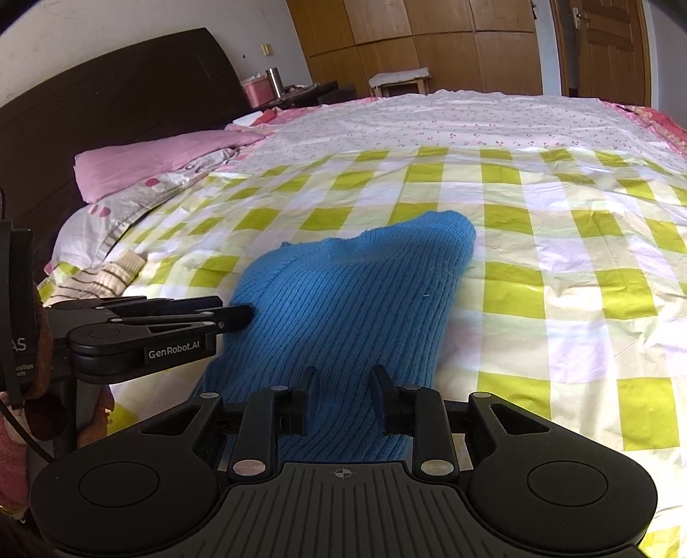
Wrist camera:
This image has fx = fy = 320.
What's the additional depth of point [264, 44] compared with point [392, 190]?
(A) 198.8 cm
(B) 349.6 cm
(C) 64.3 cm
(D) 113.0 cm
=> D
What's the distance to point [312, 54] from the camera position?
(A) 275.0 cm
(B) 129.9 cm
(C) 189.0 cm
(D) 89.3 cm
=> C
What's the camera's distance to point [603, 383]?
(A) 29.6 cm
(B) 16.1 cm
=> B
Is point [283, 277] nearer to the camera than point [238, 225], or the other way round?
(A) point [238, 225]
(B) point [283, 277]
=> B
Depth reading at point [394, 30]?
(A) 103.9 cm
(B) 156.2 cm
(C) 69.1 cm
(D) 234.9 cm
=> B
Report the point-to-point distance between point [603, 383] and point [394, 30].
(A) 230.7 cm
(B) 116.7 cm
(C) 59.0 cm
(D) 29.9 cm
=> A
